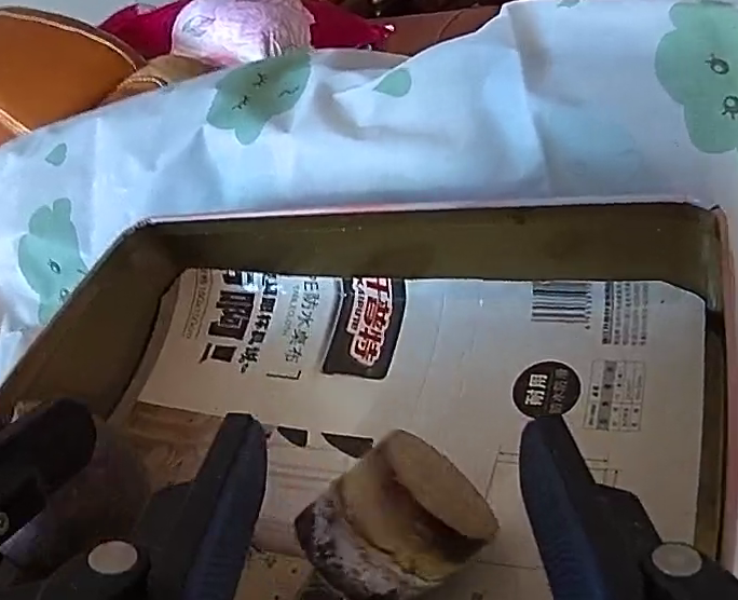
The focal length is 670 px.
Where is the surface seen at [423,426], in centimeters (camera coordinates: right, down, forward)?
(1.5, 3.6, 18.5)

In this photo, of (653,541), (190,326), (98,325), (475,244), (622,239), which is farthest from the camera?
(190,326)

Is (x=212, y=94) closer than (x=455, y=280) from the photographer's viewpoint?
No

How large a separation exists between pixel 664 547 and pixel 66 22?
1377 millimetres

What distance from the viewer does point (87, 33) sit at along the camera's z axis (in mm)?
1128

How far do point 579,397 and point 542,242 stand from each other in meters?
0.044

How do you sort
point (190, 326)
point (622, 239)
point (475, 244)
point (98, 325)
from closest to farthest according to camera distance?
point (622, 239)
point (475, 244)
point (98, 325)
point (190, 326)

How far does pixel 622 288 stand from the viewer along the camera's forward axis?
0.183m

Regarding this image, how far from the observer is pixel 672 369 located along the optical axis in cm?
16.8

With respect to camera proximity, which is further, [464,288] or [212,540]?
[464,288]

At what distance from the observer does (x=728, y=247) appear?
13.5 centimetres

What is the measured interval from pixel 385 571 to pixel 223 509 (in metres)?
0.046

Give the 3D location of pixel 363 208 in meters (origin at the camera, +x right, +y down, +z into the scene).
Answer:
(-0.002, -0.027, 0.193)

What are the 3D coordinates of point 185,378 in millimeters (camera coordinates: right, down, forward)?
(-66, 28, 231)

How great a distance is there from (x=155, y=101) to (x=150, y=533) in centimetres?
23.3

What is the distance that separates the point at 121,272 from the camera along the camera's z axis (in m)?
0.230

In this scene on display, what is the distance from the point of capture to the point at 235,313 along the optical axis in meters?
0.239

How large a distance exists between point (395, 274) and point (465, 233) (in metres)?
0.034

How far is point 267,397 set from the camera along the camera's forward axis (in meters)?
0.213

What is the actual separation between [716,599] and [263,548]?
0.131 m

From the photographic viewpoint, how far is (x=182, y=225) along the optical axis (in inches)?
8.91

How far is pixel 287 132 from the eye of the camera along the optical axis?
23.4 centimetres
